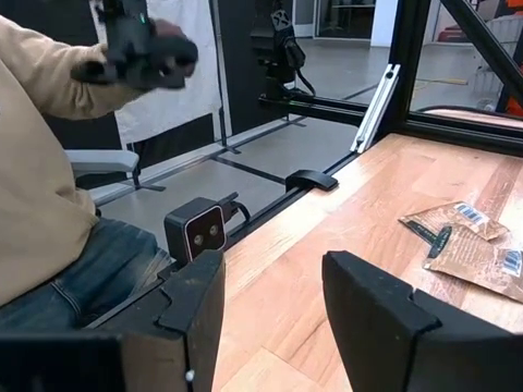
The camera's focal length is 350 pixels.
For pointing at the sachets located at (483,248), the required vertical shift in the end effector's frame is down.
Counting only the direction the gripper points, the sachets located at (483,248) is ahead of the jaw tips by 18cm.
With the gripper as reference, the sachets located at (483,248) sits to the right.
